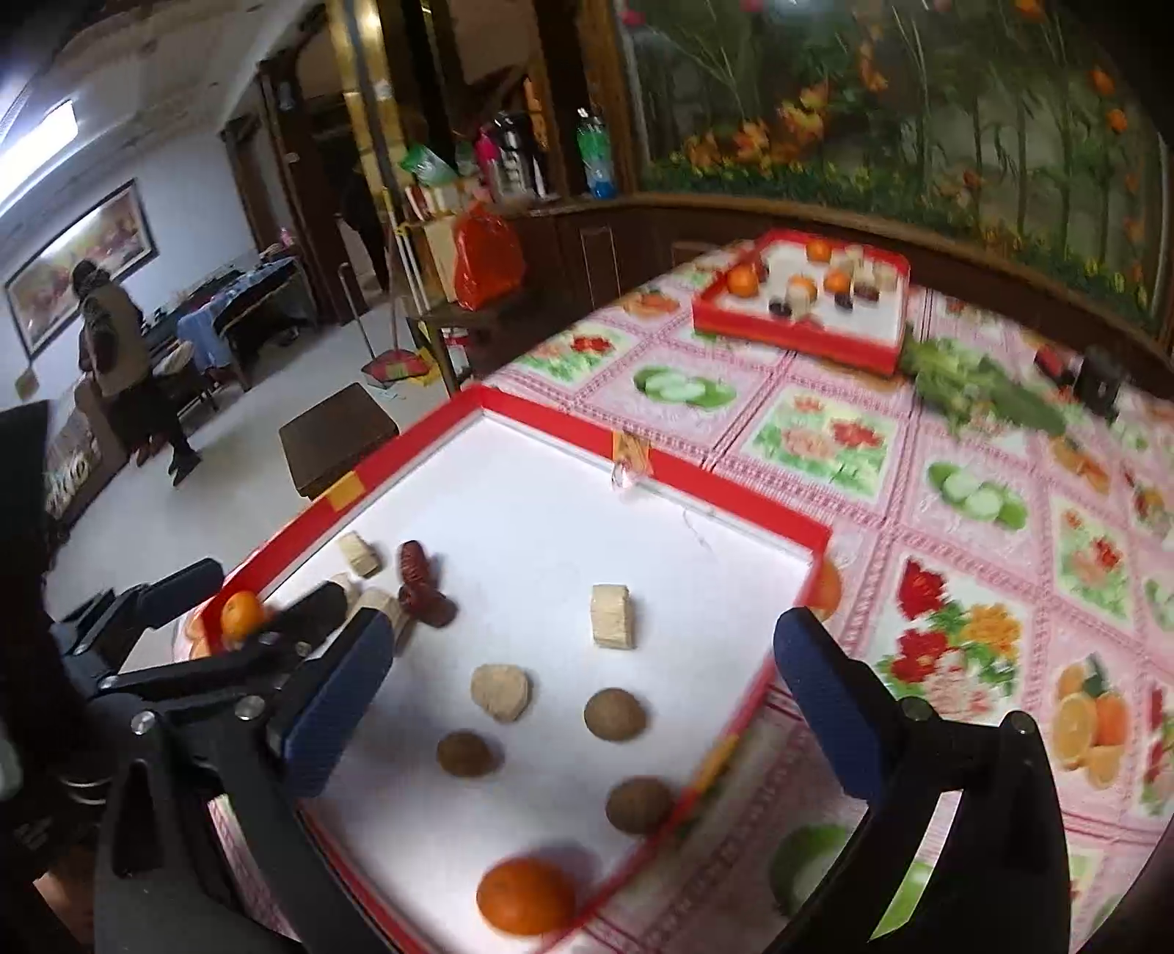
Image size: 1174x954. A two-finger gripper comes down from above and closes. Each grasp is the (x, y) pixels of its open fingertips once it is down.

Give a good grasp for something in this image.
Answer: [[568, 628], [657, 625]]

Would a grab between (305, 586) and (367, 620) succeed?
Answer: No

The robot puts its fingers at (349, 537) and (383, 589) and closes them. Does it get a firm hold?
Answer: Yes

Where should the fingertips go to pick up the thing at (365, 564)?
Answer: [[340, 557], [388, 573]]

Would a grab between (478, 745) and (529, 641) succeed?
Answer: No

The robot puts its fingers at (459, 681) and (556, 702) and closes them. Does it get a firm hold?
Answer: Yes

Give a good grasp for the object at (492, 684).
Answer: [[456, 669], [555, 726]]

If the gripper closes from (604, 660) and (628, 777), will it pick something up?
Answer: No

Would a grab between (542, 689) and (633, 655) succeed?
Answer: No

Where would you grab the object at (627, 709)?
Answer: [[552, 708], [681, 722]]

